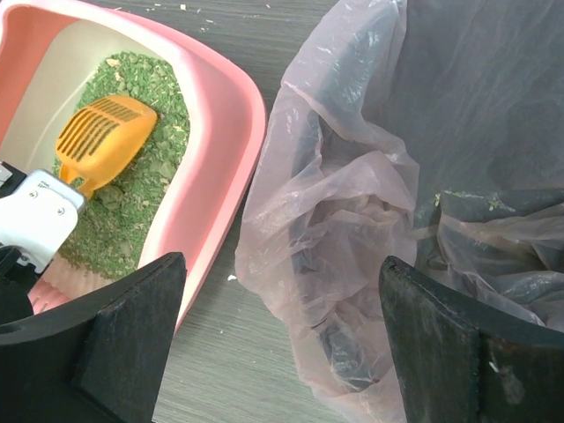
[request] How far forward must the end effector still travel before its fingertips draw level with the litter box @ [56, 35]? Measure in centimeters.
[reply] 31.1 centimeters
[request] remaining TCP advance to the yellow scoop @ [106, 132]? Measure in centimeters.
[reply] 24.4 centimeters
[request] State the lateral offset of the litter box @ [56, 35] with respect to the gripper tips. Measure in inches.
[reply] 9.2 inches left
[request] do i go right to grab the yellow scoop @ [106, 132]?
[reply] no
